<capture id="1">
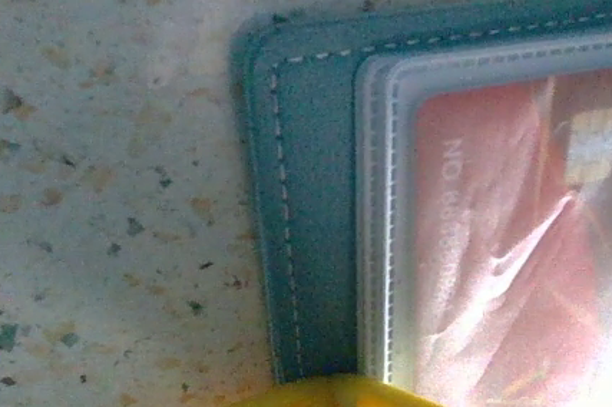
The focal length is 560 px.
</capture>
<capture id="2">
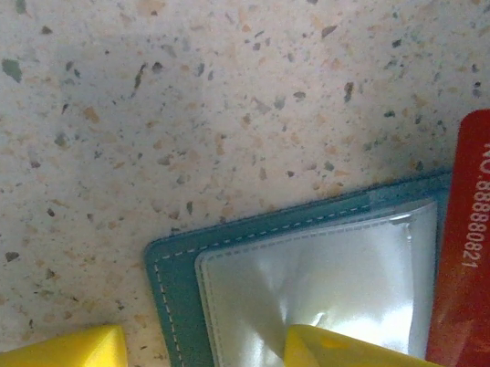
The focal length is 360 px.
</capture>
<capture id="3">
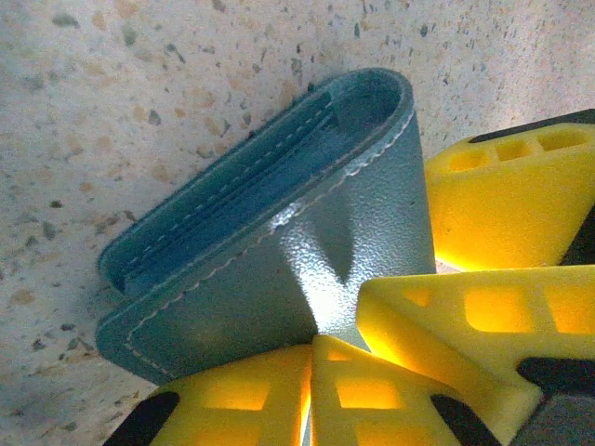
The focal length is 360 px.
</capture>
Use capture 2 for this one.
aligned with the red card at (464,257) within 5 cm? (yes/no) No
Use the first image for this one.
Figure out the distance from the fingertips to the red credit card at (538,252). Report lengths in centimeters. 4.1 cm
